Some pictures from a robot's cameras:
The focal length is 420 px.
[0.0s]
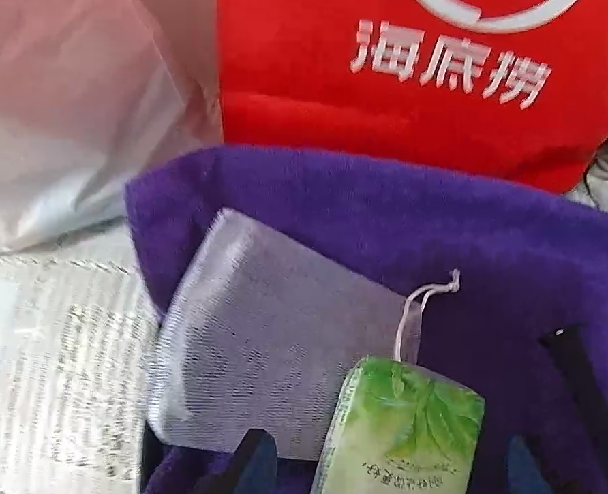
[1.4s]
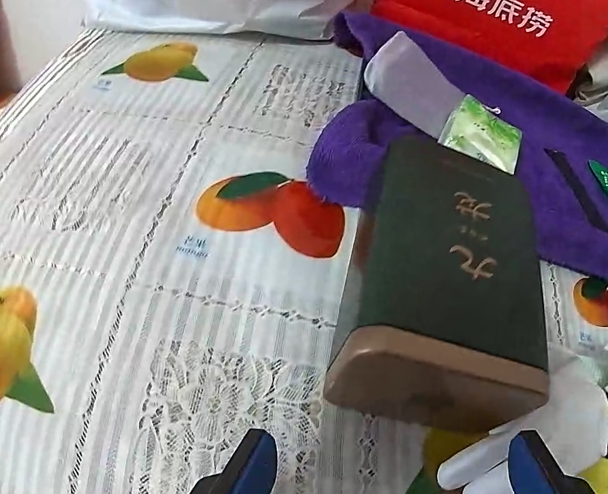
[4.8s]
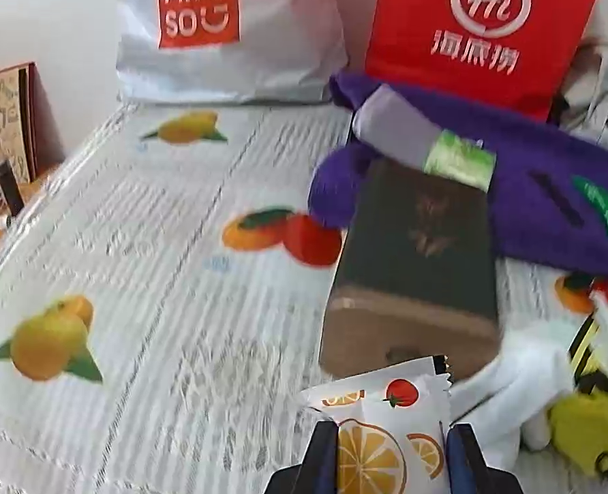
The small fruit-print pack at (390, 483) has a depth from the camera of 10.0 centimetres.
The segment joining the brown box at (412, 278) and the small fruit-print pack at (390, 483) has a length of 10.2 centimetres.
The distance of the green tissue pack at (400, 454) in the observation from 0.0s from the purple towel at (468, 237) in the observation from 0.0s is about 13.1 centimetres.
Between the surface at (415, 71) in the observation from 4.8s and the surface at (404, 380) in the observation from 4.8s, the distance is 40.6 centimetres.
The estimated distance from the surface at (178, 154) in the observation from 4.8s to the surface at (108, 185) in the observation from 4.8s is 6.8 centimetres.
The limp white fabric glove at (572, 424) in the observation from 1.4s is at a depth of 13.1 centimetres.
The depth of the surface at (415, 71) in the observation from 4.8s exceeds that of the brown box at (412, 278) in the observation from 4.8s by 25.1 centimetres.
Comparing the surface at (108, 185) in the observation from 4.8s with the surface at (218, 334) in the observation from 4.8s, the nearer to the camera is the surface at (218, 334) in the observation from 4.8s.
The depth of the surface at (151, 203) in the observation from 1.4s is 22.2 centimetres.
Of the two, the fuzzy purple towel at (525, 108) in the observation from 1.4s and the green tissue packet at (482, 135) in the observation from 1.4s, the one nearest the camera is the green tissue packet.
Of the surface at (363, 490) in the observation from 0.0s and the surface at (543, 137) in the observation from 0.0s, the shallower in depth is the surface at (363, 490) in the observation from 0.0s.
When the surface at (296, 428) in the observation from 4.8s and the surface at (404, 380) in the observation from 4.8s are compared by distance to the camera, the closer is the surface at (404, 380) in the observation from 4.8s.
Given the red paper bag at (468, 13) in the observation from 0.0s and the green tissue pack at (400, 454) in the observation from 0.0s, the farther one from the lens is the red paper bag.
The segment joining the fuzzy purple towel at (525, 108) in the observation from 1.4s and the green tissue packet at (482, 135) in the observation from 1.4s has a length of 15.7 centimetres.
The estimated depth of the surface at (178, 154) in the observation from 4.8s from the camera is 36.0 centimetres.
